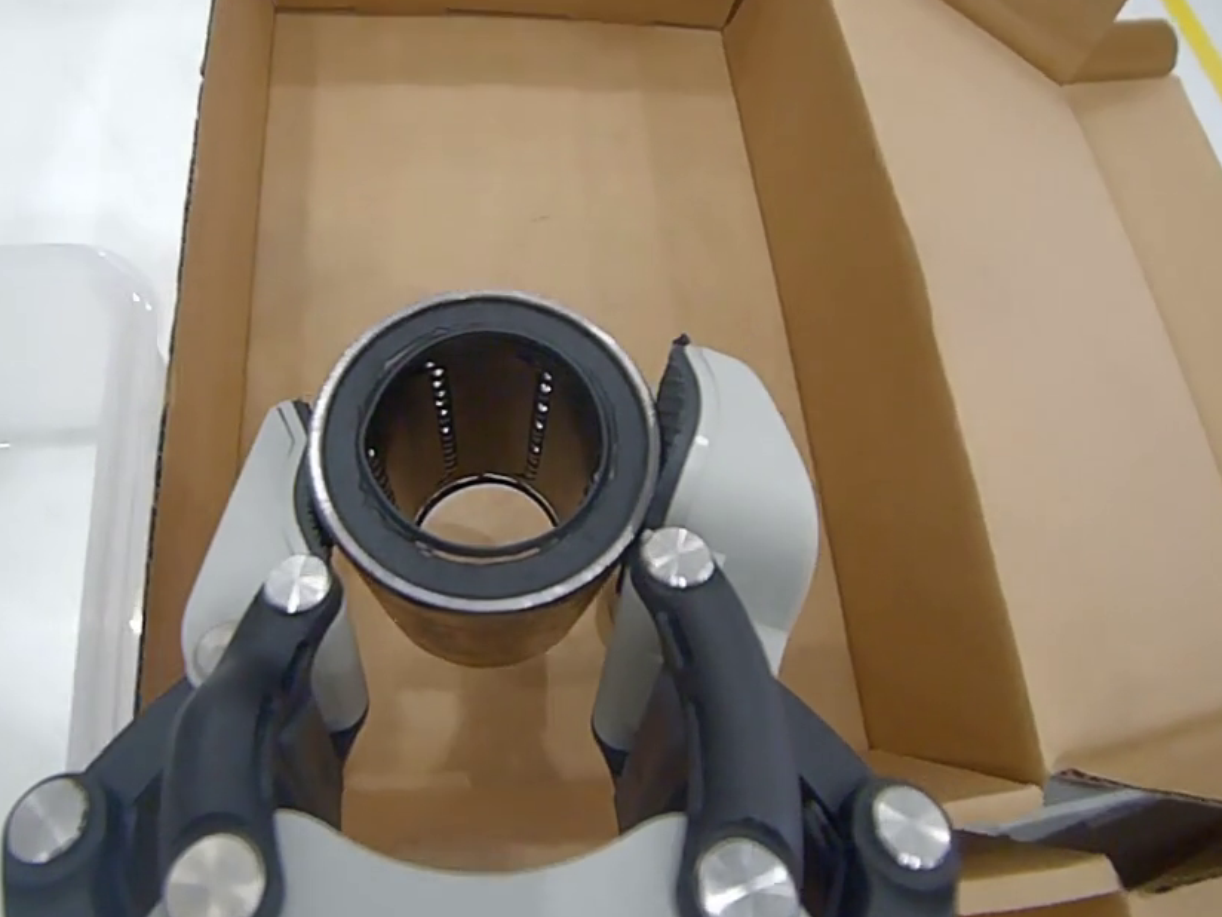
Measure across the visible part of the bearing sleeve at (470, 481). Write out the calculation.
Actual size ≈ 5.1 cm
Edges: (357, 571), (627, 357)
Apparent size = √((627 − 357)² + (571 − 357)²) = 345 px
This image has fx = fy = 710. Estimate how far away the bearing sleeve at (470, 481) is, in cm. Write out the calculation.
Depth = focal length × actual size ÷ apparent size = 710 × 5.1 ÷ 345 = 10.5 cm
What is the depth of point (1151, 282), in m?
0.320
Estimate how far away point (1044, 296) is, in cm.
24.9
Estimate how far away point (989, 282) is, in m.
0.230
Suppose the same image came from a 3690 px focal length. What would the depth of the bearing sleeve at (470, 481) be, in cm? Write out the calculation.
Depth = focal length × actual size ÷ apparent size = 3690 × 5.1 ÷ 345 = 54.5 cm
